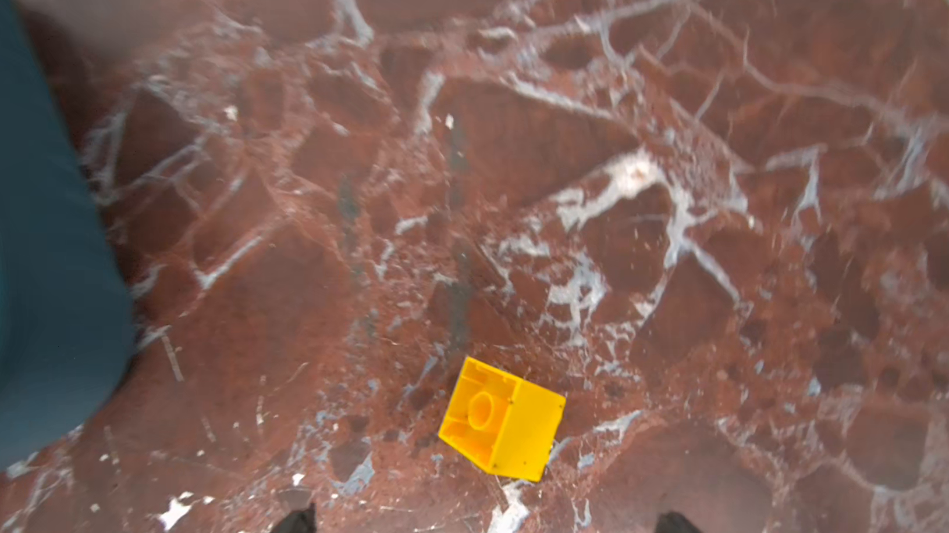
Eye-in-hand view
Prompt: Compute the distance between the fingertips and the tipped yellow brick seen at (500, 419). In centimeters, please.
Response: Around 5.0 cm

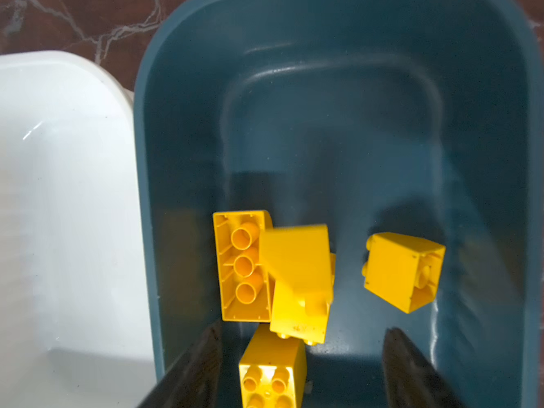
Prompt: Compute the distance between the fingertips and the dark teal tub seen at (339, 19). In centimeters, please.
Response: Around 12.8 cm

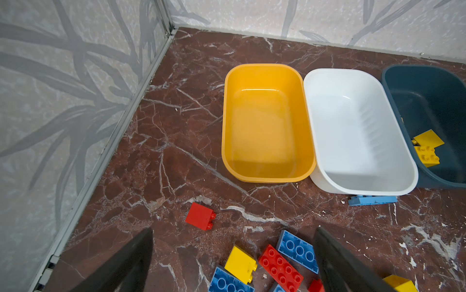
Prompt: Compute the distance between the fingertips and the small red brick seen at (200, 216). In centimeters, please.
Response: Around 19.9 cm

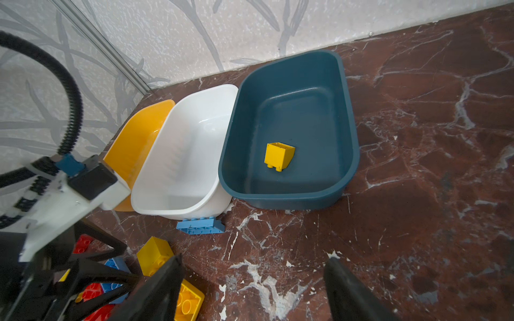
Prompt: Compute the distance between the fingertips and the blue brick seen at (200, 226). In centimeters, please.
Response: Around 17.2 cm

